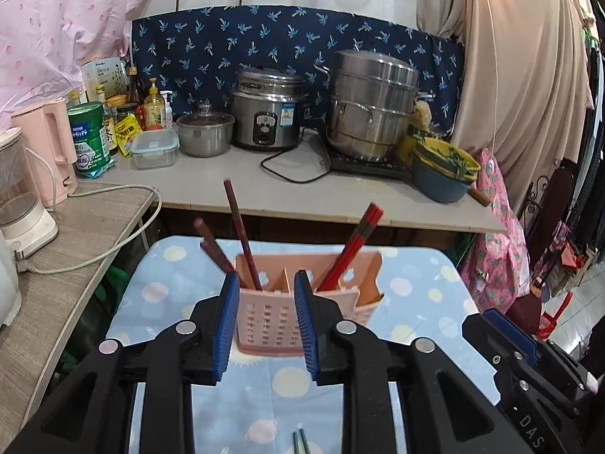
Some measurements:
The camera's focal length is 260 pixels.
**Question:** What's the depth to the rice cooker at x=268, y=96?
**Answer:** approx. 73.6 cm

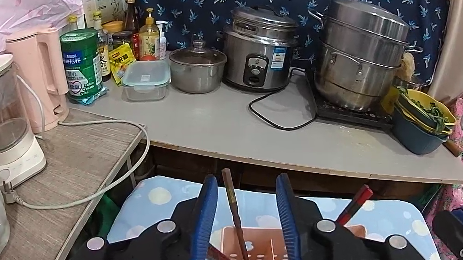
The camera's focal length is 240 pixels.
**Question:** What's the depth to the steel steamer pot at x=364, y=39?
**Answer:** approx. 58.5 cm

